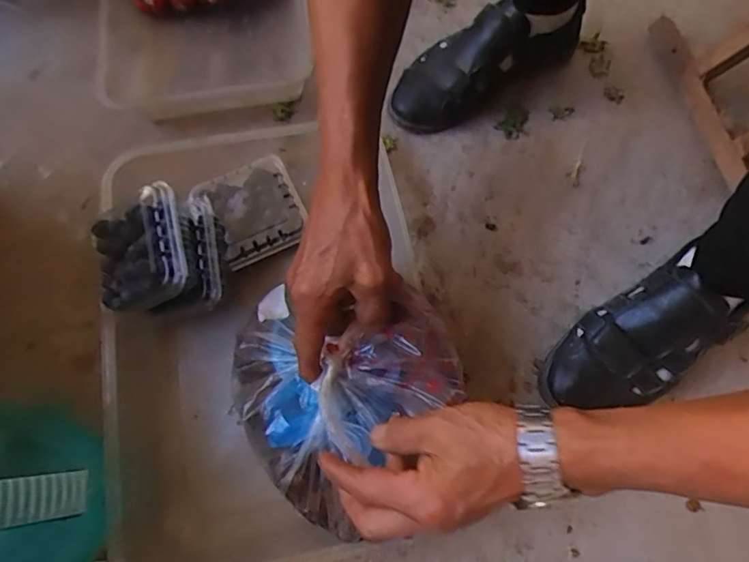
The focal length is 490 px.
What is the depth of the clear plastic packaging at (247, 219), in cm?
50.2
